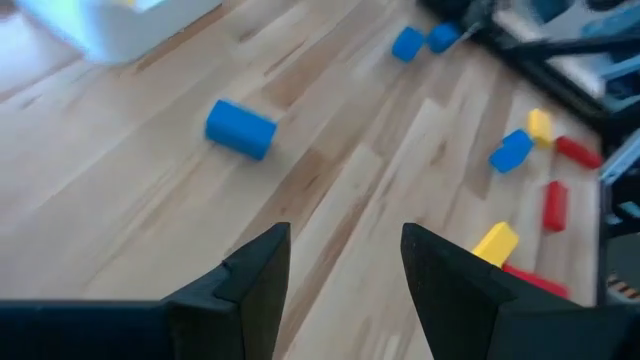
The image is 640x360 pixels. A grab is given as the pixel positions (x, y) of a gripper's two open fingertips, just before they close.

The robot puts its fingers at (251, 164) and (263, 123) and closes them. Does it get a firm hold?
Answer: Yes

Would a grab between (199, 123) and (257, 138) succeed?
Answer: No

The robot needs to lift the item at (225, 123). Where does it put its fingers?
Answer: [[196, 139], [277, 131]]

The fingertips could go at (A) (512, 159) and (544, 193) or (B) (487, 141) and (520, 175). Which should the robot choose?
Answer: B

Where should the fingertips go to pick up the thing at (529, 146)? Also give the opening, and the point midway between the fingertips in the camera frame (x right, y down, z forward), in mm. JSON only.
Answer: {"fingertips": [[487, 134], [528, 168]], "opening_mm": 77, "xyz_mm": [268, -45, 464]}

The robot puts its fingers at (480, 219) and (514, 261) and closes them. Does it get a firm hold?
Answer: Yes

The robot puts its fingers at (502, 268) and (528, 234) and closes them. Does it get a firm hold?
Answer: No

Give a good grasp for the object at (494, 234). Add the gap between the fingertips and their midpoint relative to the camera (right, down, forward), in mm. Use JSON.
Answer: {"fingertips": [[479, 228], [508, 262]], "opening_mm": 51, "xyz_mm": [207, 75, 388]}

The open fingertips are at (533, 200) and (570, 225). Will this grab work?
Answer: Yes

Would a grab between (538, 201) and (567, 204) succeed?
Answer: Yes

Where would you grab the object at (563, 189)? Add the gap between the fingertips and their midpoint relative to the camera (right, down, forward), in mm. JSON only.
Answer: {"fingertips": [[544, 178], [558, 237]], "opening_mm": 90, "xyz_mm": [324, 33, 454]}

